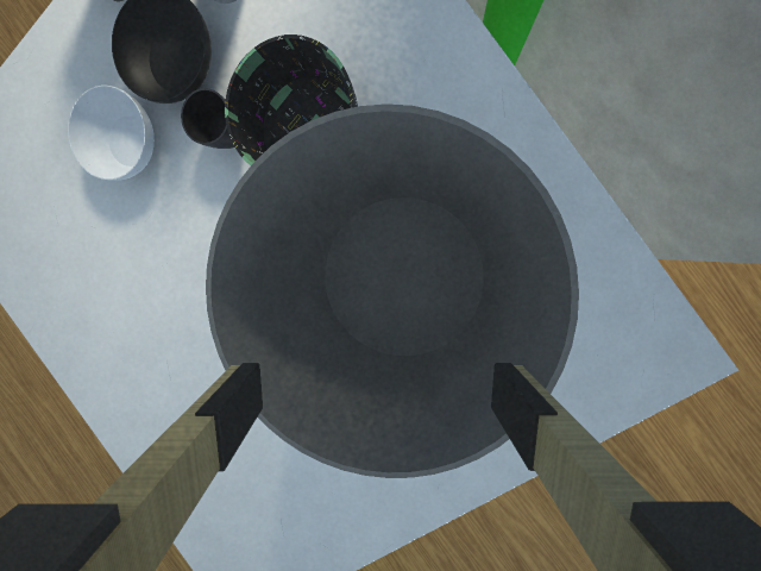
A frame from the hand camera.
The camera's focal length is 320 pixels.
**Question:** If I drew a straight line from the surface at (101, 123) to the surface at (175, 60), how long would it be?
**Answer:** around 11 centimeters

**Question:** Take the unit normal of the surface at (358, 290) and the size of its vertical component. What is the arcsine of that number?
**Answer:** around 90°

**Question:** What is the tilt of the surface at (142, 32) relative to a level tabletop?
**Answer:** around 40°

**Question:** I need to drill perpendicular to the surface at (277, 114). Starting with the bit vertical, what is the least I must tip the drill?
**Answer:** around 0°

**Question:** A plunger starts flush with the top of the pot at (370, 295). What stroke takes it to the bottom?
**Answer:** around 15 centimeters

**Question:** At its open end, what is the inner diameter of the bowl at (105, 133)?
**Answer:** around 9 centimeters

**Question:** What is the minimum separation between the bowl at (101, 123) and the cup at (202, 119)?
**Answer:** around 5 centimeters

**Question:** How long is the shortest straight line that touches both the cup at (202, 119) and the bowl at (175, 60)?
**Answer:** around 1 centimeter

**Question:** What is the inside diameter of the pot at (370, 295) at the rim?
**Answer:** around 20 centimeters

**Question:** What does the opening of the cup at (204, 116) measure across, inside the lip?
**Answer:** around 5 centimeters

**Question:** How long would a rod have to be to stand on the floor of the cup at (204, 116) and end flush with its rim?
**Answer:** around 3 centimeters

